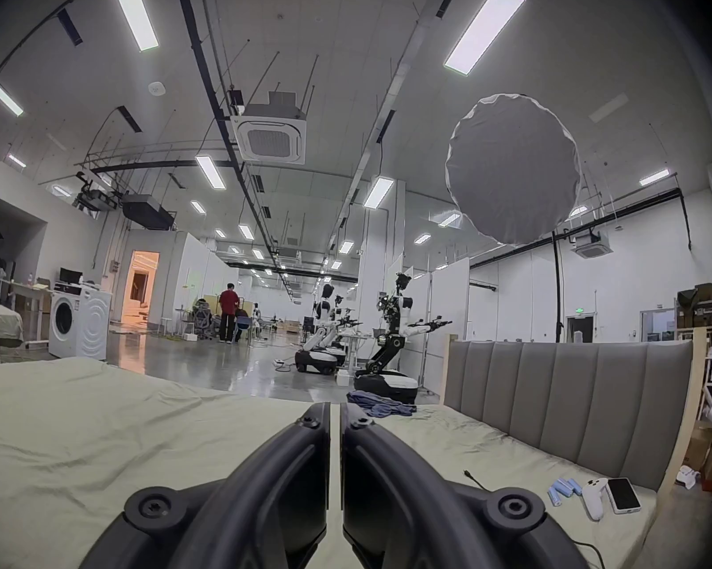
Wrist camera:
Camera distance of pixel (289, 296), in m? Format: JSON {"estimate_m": 7.81}
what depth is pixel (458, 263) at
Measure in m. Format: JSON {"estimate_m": 3.12}
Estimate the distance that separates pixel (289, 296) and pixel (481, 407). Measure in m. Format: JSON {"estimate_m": 7.40}
